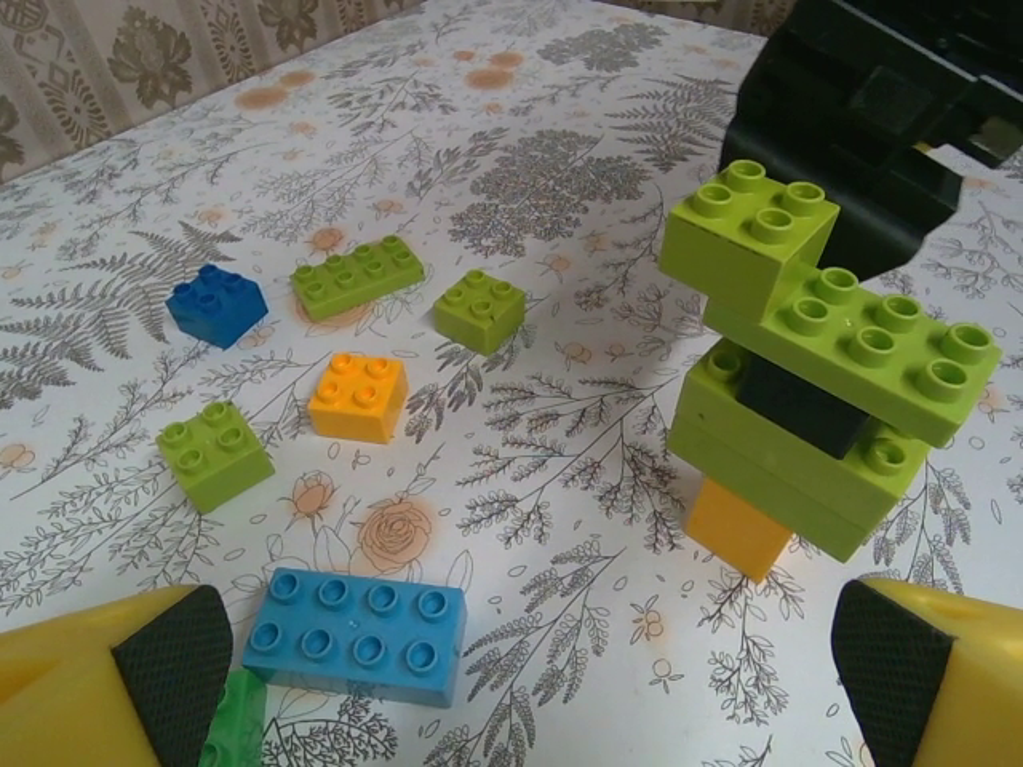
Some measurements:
**Tell me the distance from the viewpoint to the black brick located at <808, 413>. (in cm) Use a full sentence.**
The distance from the camera to the black brick located at <808, 413> is 15.7 centimeters.

**Set the gripper width for the light blue brick located at <360, 636>: how wide is it in cm? Use a full sentence.**
The estimated width of the light blue brick located at <360, 636> is 3.2 centimeters.

**is the orange brick located at <357, 397> thinner than 8.4 centimeters across
Write 1 for yes and 0 for no.**
1

**Please tell me whether the light blue brick located at <360, 636> or the green lego block is farther from the camera. Use a full sentence.**
Depth comparison of the light blue brick located at <360, 636> and the green lego block: the farther is the light blue brick.

**Judging by the image, how wide do you think the small blue brick located at <216, 304> is in cm? Use a full sentence.**
A grasp on the small blue brick located at <216, 304> requires a jaw opening of about 4.1 centimeters.

**Compare the orange brick located at <357, 397> with the long lime brick located at <358, 277>: which one is closer to the camera? Use a full sentence.**
Between the orange brick located at <357, 397> and the long lime brick located at <358, 277>, the one more in the foreground is the orange brick.

**Longest visible extent of the light blue brick located at <360, 636> in cm? Use a full sentence.**
Along its longest axis, the light blue brick located at <360, 636> measures 6.5 centimeters.

**Please tell me how long the long lime brick located at <358, 277> is. (in cm) Use a full sentence.**
From one end to the other, the long lime brick located at <358, 277> is roughly 6.4 centimeters.

